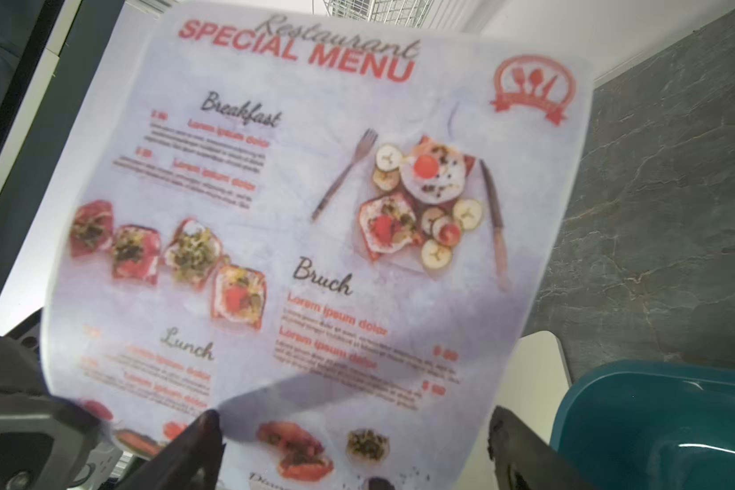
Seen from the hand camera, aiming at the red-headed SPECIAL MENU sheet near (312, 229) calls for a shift up.
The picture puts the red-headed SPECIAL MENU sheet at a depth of 9.0 centimeters.
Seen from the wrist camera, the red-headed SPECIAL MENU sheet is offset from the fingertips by 1.3 centimeters to the left.
